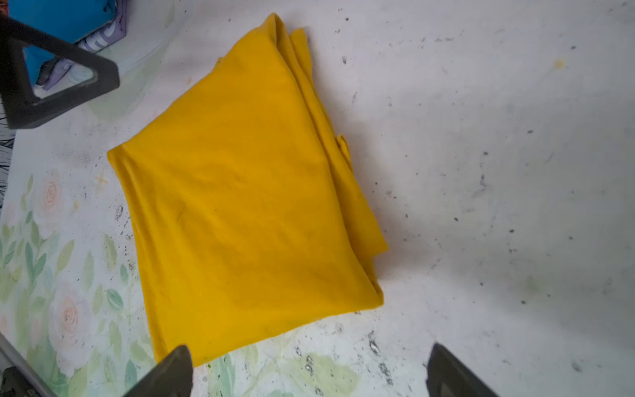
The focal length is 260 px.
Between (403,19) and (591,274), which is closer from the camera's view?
(591,274)

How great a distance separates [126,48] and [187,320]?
33.0 cm

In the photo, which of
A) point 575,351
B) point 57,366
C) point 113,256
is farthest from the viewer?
point 57,366

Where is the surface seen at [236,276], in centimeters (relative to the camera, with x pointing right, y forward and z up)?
(-5.8, 18.0, -5.3)

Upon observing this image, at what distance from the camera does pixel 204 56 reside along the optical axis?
0.875ft

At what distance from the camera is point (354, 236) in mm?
160

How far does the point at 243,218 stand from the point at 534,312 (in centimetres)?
18.4

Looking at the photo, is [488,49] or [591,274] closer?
[591,274]

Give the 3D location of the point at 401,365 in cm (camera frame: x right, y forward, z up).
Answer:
(5.3, 16.1, -9.9)

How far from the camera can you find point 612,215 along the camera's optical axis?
0.132 meters

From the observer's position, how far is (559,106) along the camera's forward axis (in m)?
0.146

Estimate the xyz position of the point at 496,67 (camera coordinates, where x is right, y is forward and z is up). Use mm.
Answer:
(106, 160, 72)

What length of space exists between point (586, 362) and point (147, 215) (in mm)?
317

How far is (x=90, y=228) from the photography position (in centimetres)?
32.2

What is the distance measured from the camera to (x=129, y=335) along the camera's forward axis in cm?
27.0

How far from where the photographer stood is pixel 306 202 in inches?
6.72

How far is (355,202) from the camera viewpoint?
0.162m

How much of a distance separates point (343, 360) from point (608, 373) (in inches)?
5.32

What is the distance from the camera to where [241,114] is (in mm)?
205

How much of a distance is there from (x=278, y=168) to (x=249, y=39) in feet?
0.324

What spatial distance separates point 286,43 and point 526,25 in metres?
0.152

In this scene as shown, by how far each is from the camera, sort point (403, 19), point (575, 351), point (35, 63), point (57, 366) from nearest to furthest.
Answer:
point (575, 351), point (403, 19), point (57, 366), point (35, 63)

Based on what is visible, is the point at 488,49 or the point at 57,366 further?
the point at 57,366
